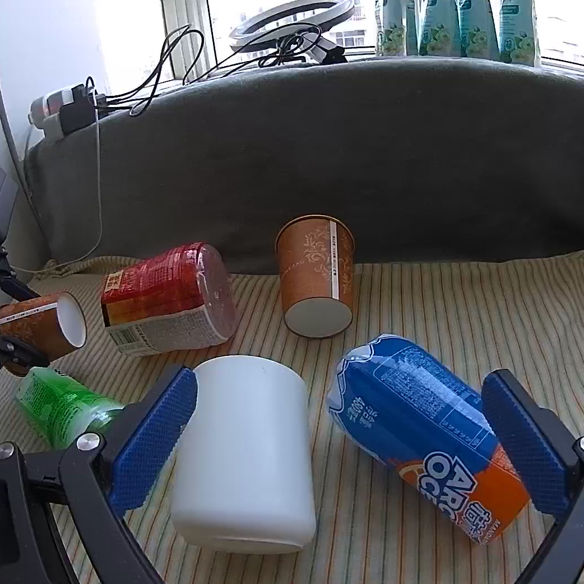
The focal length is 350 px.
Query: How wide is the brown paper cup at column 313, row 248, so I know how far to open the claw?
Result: About 6 centimetres across.
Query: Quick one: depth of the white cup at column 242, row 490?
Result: The depth is 12 centimetres.
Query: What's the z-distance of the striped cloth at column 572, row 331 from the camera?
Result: It's 23 centimetres away.
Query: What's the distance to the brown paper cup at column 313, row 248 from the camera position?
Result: Estimated at 27 centimetres.
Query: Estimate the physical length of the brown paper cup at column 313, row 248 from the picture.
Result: 10 centimetres.
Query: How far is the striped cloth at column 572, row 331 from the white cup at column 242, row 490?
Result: It's about 26 centimetres.
